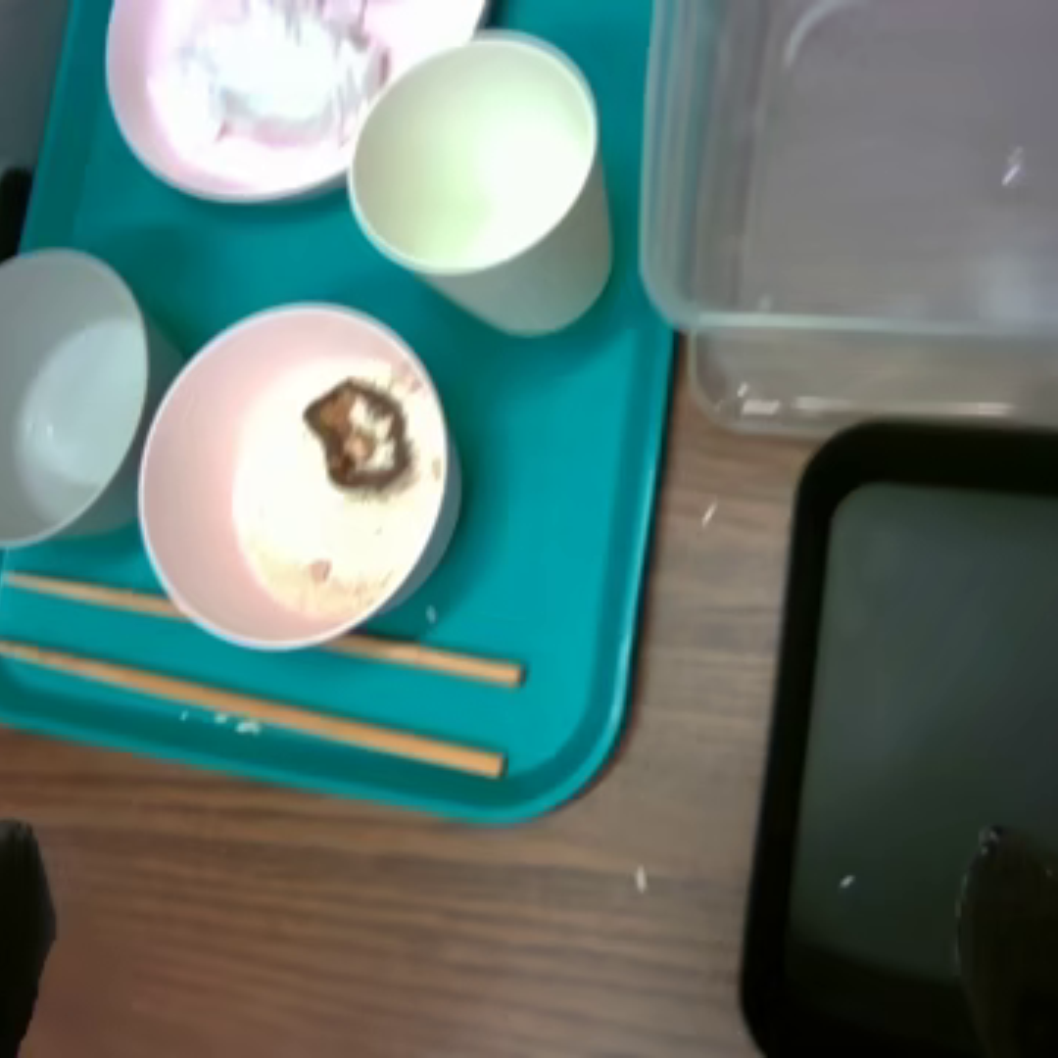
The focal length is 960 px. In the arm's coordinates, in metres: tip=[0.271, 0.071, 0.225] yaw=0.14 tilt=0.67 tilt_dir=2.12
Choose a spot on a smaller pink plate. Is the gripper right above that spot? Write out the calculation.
Smaller pink plate: pixel (224, 166)
Where the gripper would land: (716, 751)
Offset right in the picture ≈ -0.201 m
Offset up in the picture ≈ 0.242 m
Picture right, in the arm's axes = (cos(yaw), sin(yaw)) = (cos(0.14), sin(0.14)) = (0.990, 0.140)
Picture up, in the arm's axes = (-sin(yaw), cos(yaw)) = (-0.140, 0.990)
Move = offset right × picture right + offset up × picture up = -0.201 × (0.990, 0.140) + 0.242 × (-0.140, 0.990) = (-0.233, 0.211) m
Target = tip + move = (0.271, 0.071) + (-0.233, 0.211) = (0.038, 0.282) m
Length of the move = √((-0.233)² + 0.211²) = 0.314 m
Lined up (within 0.02 m)? 0.314 ≥ 0.02, so no
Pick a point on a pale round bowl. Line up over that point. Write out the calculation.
Pale round bowl: pixel (48, 368)
Where the gripper would land: (716, 751)
Offset right in the picture ≈ -0.289 m
Offset up in the picture ≈ 0.160 m
Picture right, in the arm's axes = (cos(yaw), sin(yaw)) = (cos(0.14), sin(0.14)) = (0.990, 0.140)
Picture up, in the arm's axes = (-sin(yaw), cos(yaw)) = (-0.140, 0.990)
Move = offset right × picture right + offset up × picture up = -0.289 × (0.990, 0.140) + 0.160 × (-0.140, 0.990) = (-0.309, 0.118) m
Target = tip + move = (0.271, 0.071) + (-0.309, 0.118) = (-0.038, 0.189) m
Length of the move = √((-0.309)² + 0.118²) = 0.331 m
Lined up before moving (within 0.02 m)? 0.331 ≥ 0.02, so no
